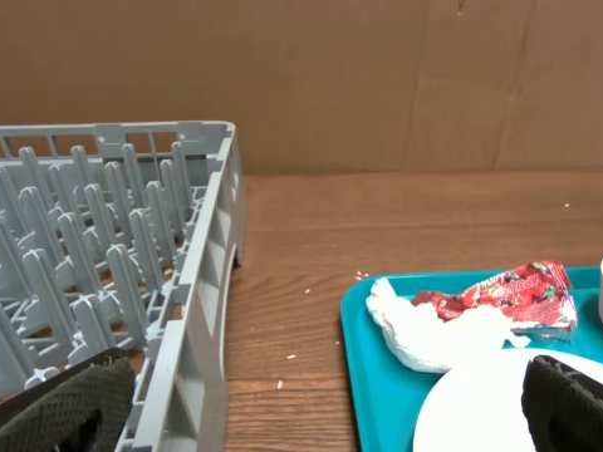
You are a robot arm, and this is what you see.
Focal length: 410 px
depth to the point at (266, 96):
0.566 metres.
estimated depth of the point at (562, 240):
0.444 metres.
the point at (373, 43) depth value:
0.528 metres.
